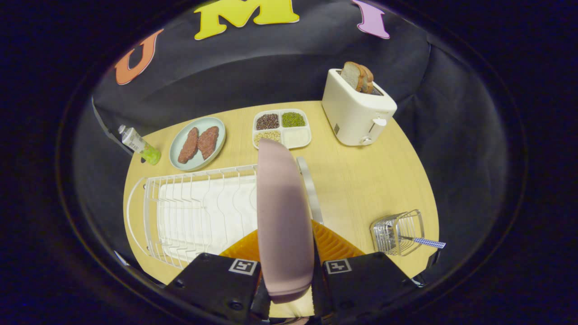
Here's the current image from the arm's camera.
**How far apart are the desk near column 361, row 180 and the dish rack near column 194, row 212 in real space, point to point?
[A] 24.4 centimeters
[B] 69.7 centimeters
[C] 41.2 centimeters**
C

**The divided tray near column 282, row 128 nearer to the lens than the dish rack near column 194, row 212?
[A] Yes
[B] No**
B

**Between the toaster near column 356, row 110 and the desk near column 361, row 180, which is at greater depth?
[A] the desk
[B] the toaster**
A

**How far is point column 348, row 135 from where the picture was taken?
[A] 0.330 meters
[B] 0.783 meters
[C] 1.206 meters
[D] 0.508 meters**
A

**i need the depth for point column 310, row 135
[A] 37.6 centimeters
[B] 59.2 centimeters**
A

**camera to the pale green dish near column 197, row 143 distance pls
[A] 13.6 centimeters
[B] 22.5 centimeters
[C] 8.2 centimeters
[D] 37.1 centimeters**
D

